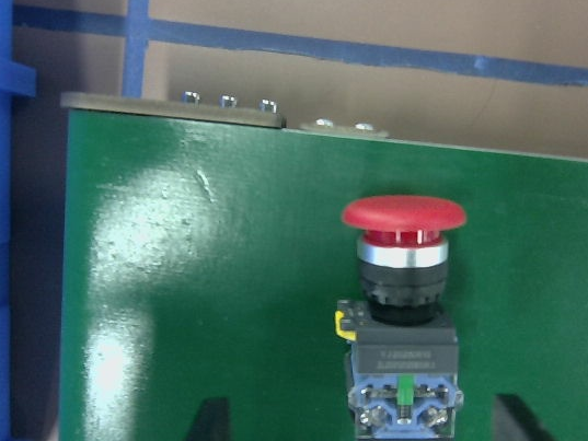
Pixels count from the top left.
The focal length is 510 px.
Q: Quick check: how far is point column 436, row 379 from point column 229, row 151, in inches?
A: 4.1
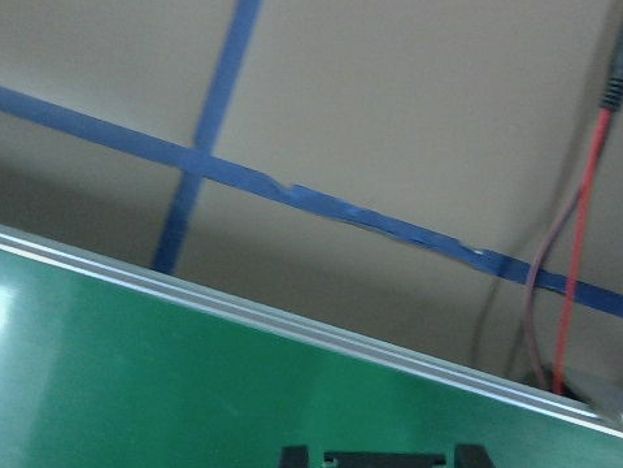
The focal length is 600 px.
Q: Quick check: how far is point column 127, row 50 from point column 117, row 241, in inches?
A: 3.2
